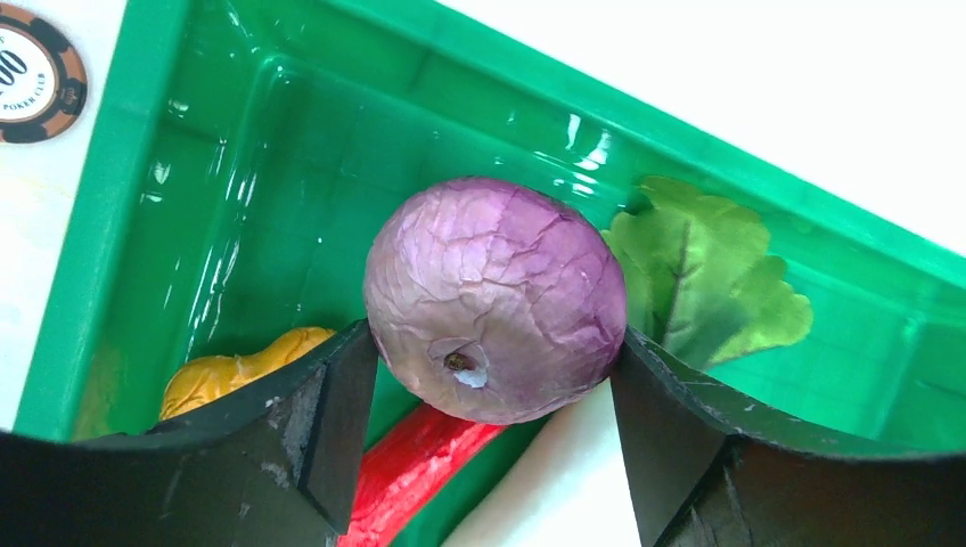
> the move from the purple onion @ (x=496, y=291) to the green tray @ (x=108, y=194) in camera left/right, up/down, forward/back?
left 8.7 centimetres, up 2.2 centimetres, back 0.3 centimetres
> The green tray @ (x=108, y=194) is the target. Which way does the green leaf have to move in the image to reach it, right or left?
left
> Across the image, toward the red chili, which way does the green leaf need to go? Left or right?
left
